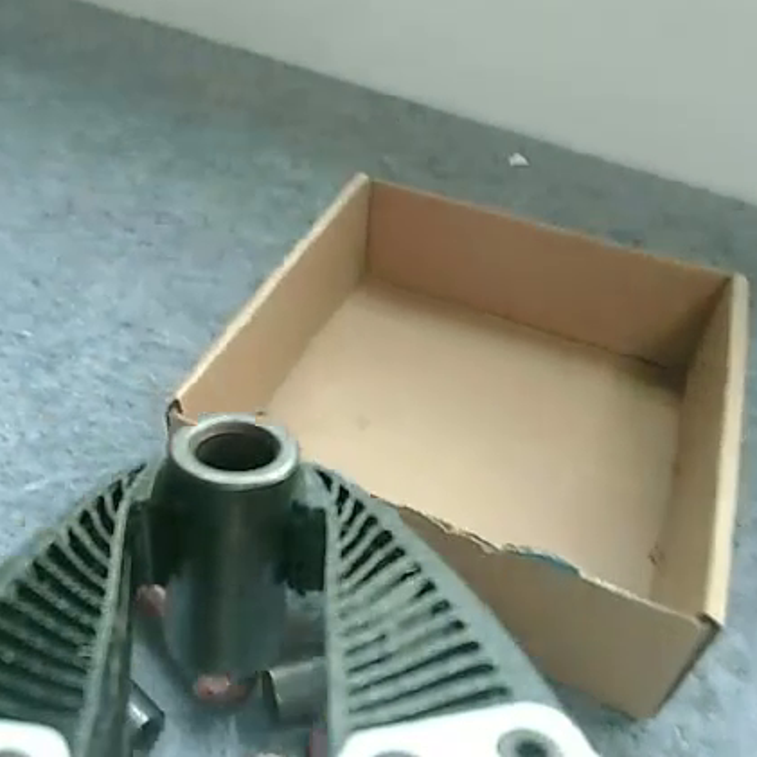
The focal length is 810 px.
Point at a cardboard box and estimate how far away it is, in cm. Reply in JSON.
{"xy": [525, 383], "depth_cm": 31.9}
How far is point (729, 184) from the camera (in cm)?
42.1
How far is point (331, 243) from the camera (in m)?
0.320
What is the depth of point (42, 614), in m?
0.090
